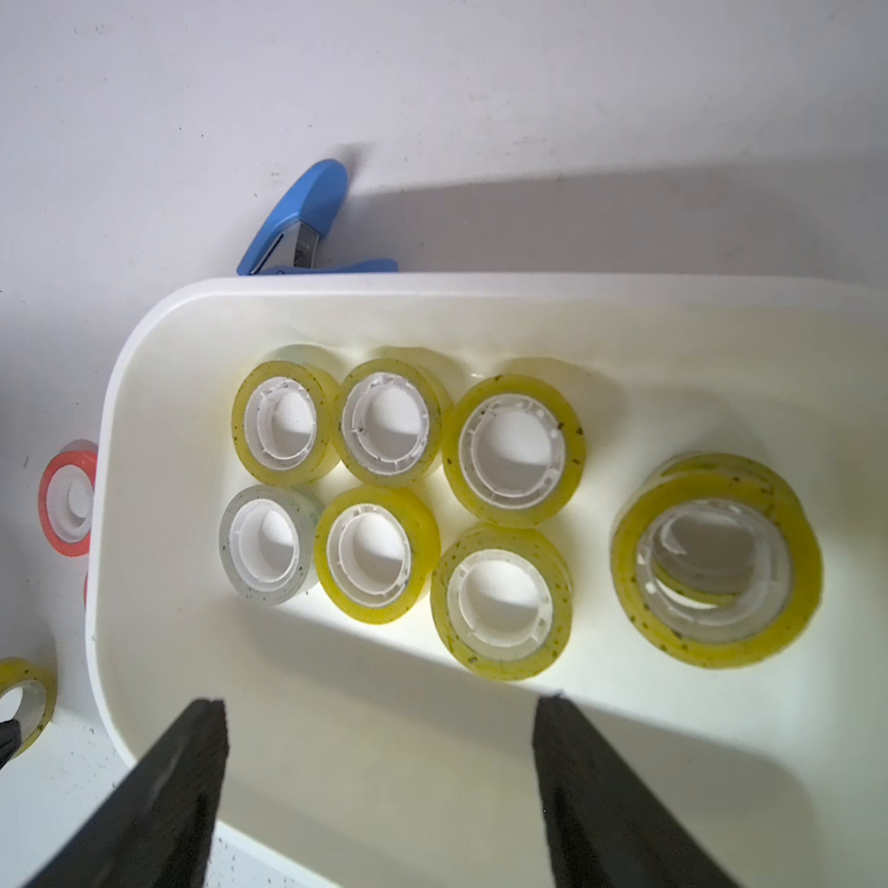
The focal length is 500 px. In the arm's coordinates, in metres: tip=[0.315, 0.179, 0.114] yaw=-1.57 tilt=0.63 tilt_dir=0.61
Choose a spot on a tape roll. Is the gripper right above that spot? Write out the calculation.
Tape roll: at (499, 578)
Spot straight below the gripper: (478, 596)
Offset right in the image ≈ 0.007 m
Offset up in the image ≈ 0.006 m
Image right, in the arm's axes = (cos(yaw), sin(yaw)) = (cos(-1.57), sin(-1.57)) = (0.001, -1.000)
Image up, in the arm's axes = (-sin(yaw), cos(yaw)) = (1.000, 0.001)
Move = offset right · image right + offset up · image up = 0.007 · (0.001, -1.000) + 0.006 · (1.000, 0.001) = (0.006, -0.007) m
New position = tip + move = (0.315, 0.179) + (0.006, -0.007) = (0.321, 0.172) m
Distance to move = √(0.006² + (-0.007)²) = 0.009 m
Lined up (within 0.02 m)? 0.009 < 0.02, so yes
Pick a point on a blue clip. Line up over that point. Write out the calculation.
Blue clip: at (297, 226)
Spot straight below the gripper: (478, 596)
Offset right in the image ≈ -0.071 m
Offset up in the image ≈ 0.136 m
Image right, in the arm's axes = (cos(yaw), sin(yaw)) = (cos(-1.57), sin(-1.57)) = (0.001, -1.000)
Image up, in the arm's axes = (-sin(yaw), cos(yaw)) = (1.000, 0.001)
Move = offset right · image right + offset up · image up = -0.071 · (0.001, -1.000) + 0.136 · (1.000, 0.001) = (0.136, 0.071) m
New position = tip + move = (0.315, 0.179) + (0.136, 0.071) = (0.451, 0.250) m
Distance to move = √(0.136² + 0.071²) = 0.153 m
Lined up already (within 0.02 m)? 0.153 ≥ 0.02, so no
